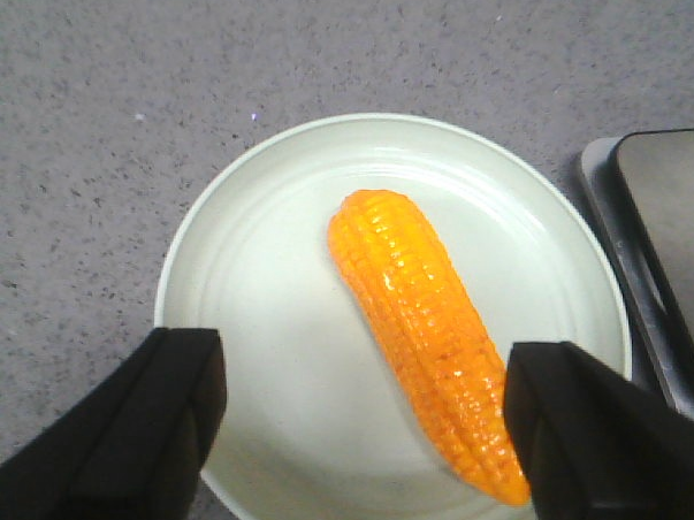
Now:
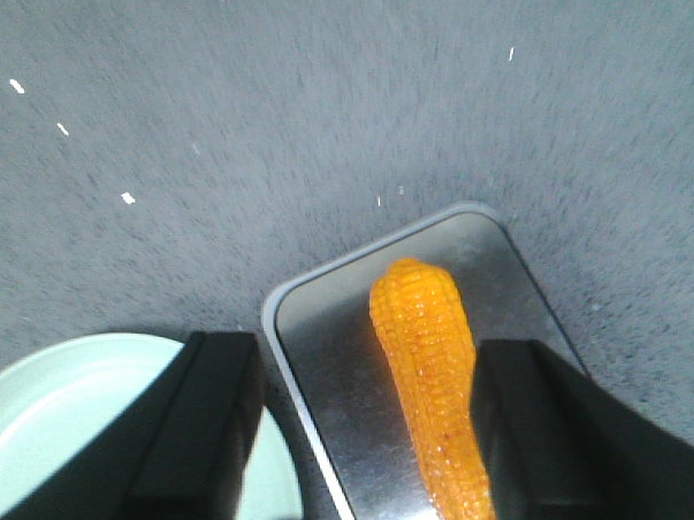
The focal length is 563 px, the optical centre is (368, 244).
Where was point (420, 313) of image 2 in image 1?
moved
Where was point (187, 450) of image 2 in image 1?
on the gripper
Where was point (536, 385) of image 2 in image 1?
on the gripper
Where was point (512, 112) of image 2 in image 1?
out of view
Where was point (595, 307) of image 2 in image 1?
out of view
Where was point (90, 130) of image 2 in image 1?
out of view
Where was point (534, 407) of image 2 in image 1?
on the gripper
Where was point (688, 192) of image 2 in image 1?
out of view
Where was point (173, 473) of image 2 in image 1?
on the gripper
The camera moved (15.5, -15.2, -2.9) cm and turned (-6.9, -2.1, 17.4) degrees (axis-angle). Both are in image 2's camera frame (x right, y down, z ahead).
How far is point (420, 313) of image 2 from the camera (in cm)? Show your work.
Same point in image 1: it moved, so can't triangulate
Depth: about 25.4 cm
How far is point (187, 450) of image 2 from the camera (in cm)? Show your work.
Same point in image 1: it moves with the camera, so can't triangulate
Depth: about 7.8 cm
